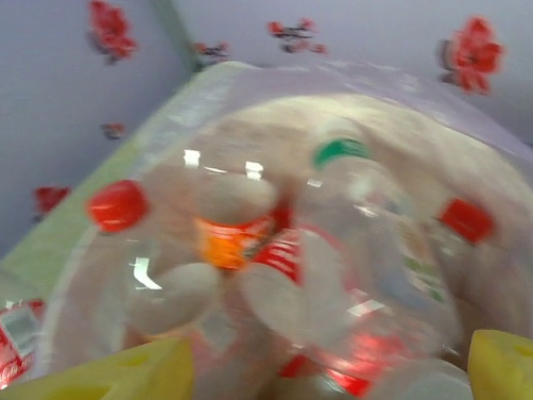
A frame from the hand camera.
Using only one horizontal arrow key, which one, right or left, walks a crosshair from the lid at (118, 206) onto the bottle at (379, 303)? right
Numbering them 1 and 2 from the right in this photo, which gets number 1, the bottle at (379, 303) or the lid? the bottle
